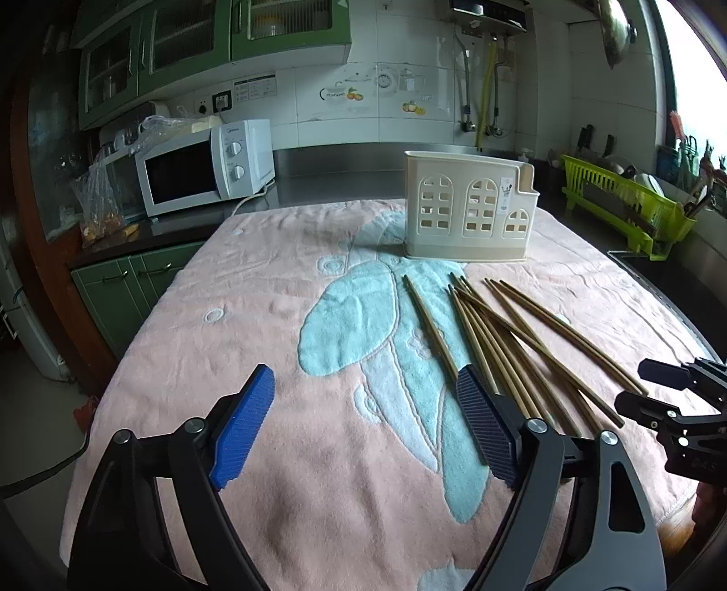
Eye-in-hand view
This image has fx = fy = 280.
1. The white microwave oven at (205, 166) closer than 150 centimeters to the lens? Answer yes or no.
Yes
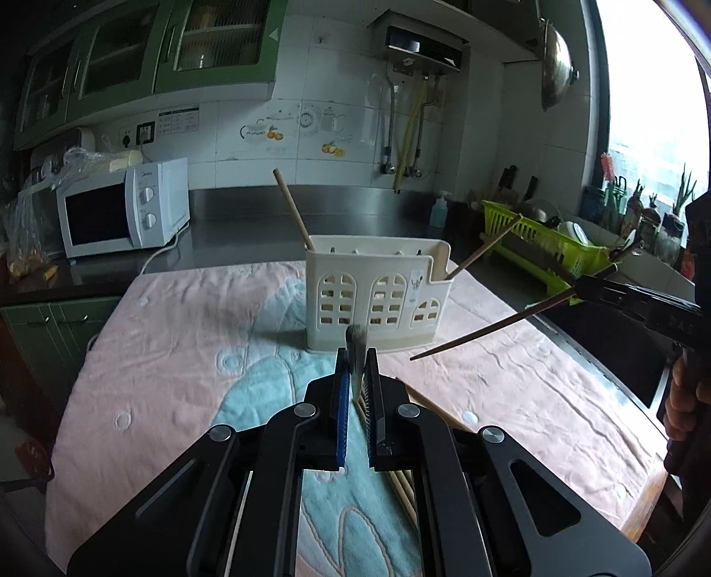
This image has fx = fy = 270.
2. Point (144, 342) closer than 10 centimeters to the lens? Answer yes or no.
No
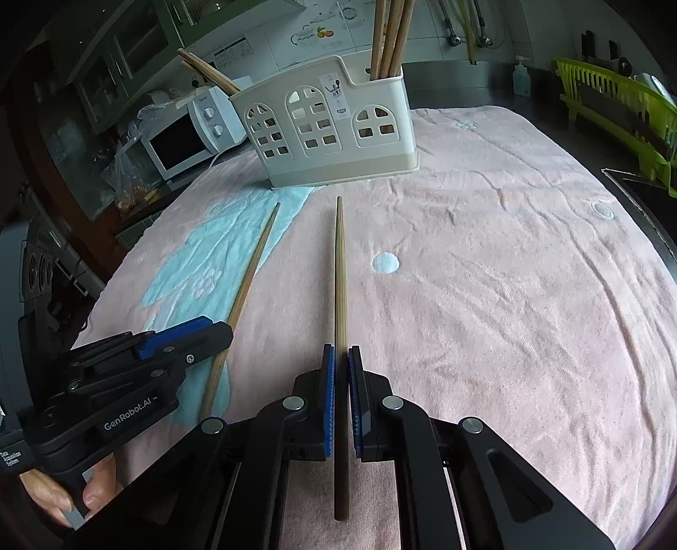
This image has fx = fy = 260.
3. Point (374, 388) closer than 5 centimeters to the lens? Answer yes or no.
No
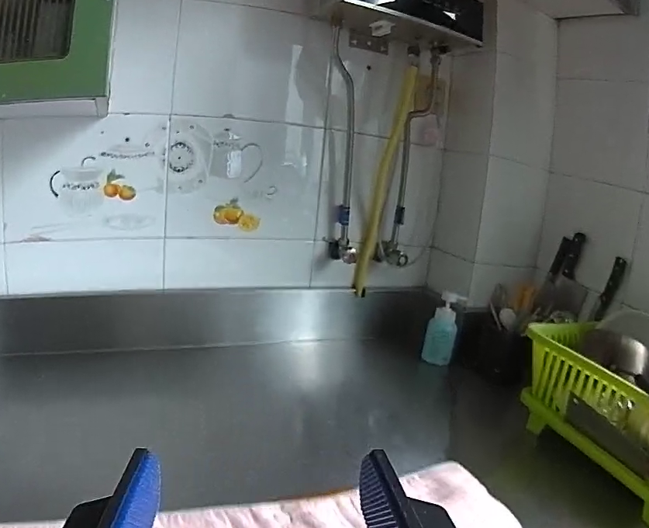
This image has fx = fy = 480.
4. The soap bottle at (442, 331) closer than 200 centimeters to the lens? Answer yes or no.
Yes
